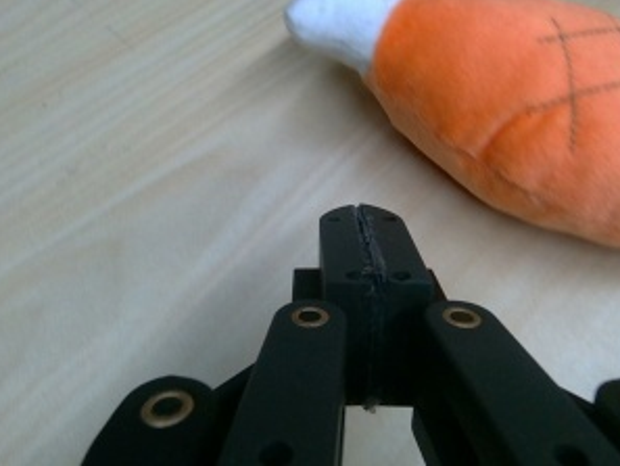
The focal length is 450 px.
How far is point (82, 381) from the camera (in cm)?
13.5
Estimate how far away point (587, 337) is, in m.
0.15
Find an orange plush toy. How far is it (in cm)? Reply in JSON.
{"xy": [564, 115], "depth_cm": 12.6}
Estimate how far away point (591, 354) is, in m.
0.14
